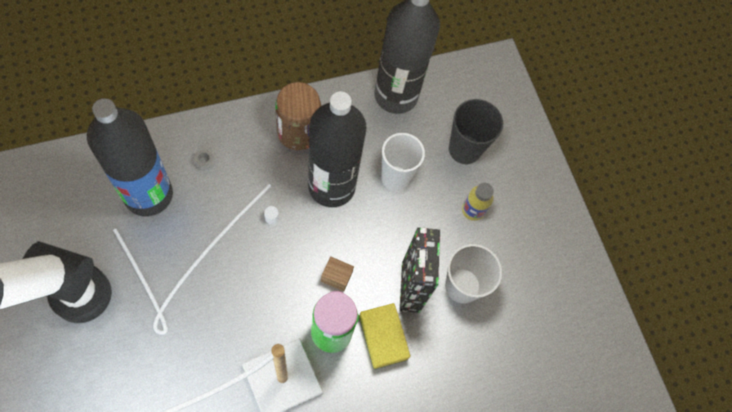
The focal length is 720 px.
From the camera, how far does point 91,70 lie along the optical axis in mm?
2344

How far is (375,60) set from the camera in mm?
2450

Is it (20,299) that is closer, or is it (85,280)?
(20,299)

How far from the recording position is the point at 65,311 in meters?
1.160

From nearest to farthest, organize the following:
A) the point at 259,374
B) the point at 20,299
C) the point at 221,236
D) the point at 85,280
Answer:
1. the point at 20,299
2. the point at 85,280
3. the point at 259,374
4. the point at 221,236

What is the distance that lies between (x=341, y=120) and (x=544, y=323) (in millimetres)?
523

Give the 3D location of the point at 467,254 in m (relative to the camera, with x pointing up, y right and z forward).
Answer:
(-0.083, 0.173, 1.221)

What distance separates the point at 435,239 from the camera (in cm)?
109.7

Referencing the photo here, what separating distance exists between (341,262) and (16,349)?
546 millimetres

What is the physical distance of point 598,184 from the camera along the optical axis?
2349 mm

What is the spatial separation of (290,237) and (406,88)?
1.116 ft

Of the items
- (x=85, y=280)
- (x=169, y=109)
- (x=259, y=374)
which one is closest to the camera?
(x=85, y=280)

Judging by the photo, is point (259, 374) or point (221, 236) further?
point (221, 236)

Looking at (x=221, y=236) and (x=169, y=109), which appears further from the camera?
(x=169, y=109)

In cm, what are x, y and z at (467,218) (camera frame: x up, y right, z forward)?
(-2.3, 18.7, 131.6)

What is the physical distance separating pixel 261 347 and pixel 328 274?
6.49 inches

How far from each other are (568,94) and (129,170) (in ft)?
5.795

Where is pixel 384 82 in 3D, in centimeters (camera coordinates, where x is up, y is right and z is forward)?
(22.6, 3.4, 130.5)

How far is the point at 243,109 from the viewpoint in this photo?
1360 mm

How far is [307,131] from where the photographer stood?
1.268 m

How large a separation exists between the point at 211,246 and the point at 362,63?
134.0cm

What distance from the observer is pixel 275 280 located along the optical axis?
124.4cm

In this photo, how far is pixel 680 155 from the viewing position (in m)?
2.415
